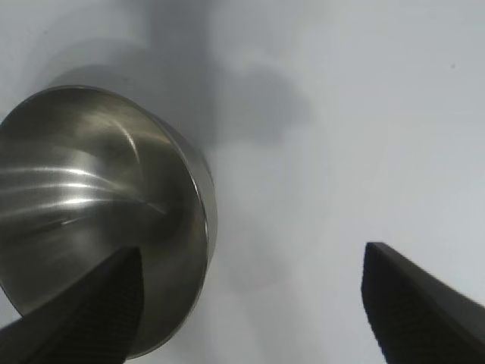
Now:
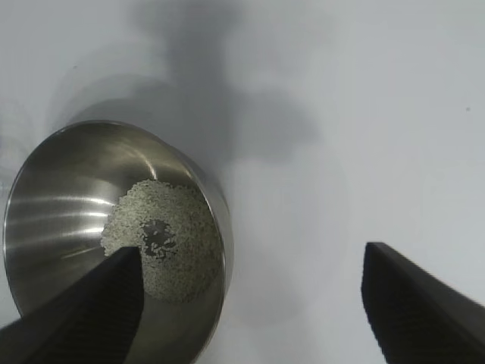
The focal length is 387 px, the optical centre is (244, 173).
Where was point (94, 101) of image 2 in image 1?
[68, 67]
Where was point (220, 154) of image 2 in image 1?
[202, 121]
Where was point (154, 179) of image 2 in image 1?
[134, 148]
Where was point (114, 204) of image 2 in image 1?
[94, 175]
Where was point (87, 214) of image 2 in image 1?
[67, 185]
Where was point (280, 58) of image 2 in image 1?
[262, 19]
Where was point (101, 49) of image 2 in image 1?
[73, 10]
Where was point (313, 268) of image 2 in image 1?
[297, 235]
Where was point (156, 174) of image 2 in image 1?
[135, 143]
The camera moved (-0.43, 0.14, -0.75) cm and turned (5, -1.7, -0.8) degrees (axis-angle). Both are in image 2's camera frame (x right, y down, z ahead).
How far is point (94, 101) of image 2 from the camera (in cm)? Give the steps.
In image 1: (68, 67)
Lens distortion: small
Without the rotation = (68, 67) rotated by (-5, 1.7, 0.8) degrees = (86, 101)
Shift in x = 86 - 94 = -8 px, too small to triangulate
Depth ~ 38.6 cm
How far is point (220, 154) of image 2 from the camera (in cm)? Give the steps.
In image 1: (202, 121)
Lens distortion: small
Without the rotation = (202, 121) rotated by (-5, 1.7, 0.8) degrees = (214, 155)
Shift in x = 214 - 220 = -6 px, too small to triangulate
Depth ~ 34.8 cm
